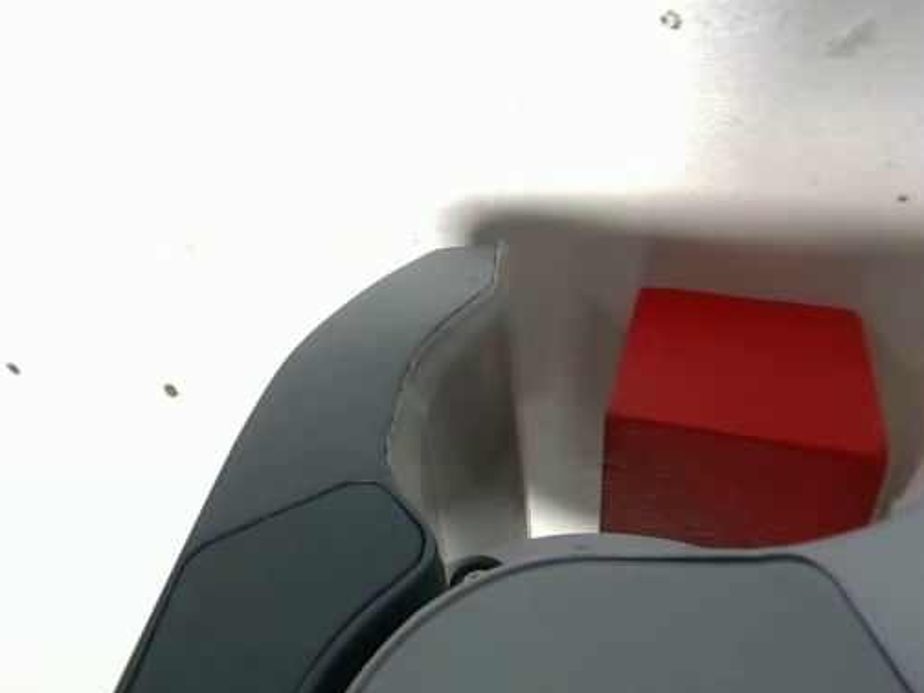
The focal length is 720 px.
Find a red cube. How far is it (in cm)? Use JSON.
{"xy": [743, 414], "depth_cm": 10.7}
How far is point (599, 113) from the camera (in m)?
0.125
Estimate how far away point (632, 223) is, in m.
0.134
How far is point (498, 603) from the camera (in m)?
0.059
